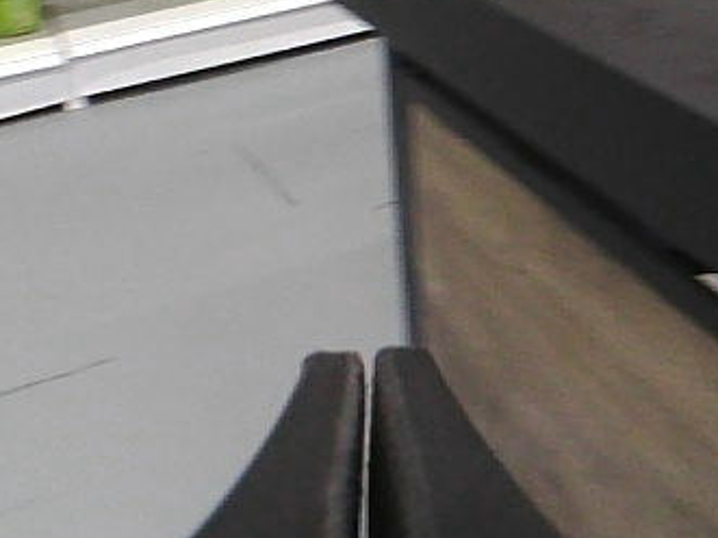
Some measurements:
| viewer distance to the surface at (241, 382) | 1.72 m. |
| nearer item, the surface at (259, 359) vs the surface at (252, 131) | The surface at (259, 359). |
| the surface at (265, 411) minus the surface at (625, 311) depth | 0.75 m. |
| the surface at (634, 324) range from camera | 0.90 m. |
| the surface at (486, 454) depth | 0.09 m. |
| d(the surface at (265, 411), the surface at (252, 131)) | 1.07 m. |
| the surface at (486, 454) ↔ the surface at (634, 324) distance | 0.83 m. |
